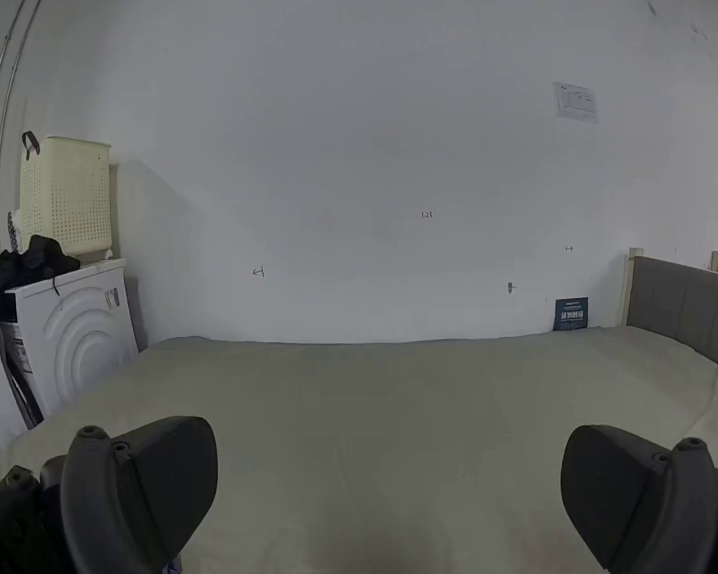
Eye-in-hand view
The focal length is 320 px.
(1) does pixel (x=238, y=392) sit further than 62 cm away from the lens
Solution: yep
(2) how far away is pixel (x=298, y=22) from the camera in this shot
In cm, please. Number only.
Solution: 97.6
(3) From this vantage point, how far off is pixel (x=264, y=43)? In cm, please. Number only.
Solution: 100.3
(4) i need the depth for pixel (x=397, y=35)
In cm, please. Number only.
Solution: 97.6
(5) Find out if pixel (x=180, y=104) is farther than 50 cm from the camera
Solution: yep
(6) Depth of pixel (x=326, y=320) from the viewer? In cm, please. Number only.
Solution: 122.2
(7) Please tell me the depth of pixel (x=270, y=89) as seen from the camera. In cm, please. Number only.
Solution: 104.9
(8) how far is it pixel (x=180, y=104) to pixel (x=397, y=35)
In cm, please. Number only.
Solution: 93.0
